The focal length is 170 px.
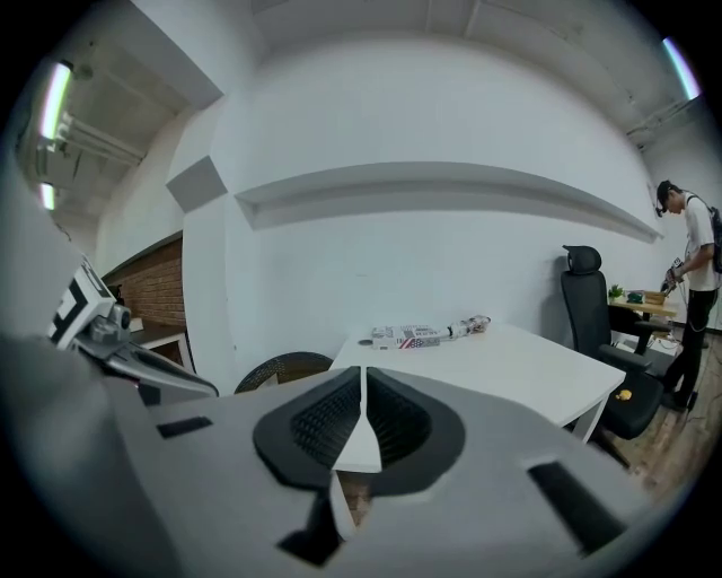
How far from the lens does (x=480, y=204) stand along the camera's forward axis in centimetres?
70.9

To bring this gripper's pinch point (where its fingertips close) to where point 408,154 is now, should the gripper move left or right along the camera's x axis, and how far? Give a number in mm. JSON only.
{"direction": "right", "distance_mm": 195}

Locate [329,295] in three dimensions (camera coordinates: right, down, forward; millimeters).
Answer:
(-155, 46, 807)

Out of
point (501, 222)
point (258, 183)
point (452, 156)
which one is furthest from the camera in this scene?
point (501, 222)

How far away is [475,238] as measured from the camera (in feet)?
2.364

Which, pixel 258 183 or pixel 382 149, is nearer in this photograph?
pixel 382 149

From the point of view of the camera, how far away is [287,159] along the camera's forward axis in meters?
0.624

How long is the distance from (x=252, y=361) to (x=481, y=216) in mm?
1380

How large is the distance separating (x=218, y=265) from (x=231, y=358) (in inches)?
17.43

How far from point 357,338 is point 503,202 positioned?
3.369 feet

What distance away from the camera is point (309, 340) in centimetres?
82.5

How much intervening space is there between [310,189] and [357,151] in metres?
0.292

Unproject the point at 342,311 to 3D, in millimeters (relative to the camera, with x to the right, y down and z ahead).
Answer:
(-95, 121, 803)

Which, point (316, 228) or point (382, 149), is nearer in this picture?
point (382, 149)

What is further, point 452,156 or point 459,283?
point 459,283

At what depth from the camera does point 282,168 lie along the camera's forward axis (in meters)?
0.629

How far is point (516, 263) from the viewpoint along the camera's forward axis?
2.290 ft

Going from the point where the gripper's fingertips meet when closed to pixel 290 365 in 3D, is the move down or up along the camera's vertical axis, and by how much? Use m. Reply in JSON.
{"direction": "down", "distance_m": 0.344}

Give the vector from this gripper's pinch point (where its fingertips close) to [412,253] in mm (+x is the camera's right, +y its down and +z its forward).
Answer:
(237, -201, 652)

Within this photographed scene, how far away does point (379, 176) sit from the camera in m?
0.695

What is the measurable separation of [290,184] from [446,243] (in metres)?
0.775

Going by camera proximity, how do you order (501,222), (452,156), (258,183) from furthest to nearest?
(501,222)
(258,183)
(452,156)

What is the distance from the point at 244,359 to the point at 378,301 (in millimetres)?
722

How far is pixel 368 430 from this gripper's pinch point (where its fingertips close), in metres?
0.251

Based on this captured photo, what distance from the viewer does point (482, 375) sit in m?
0.369

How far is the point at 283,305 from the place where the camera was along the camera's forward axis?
83.4 centimetres

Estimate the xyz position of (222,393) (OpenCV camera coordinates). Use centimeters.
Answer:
(-76.4, 59.1, 68.4)
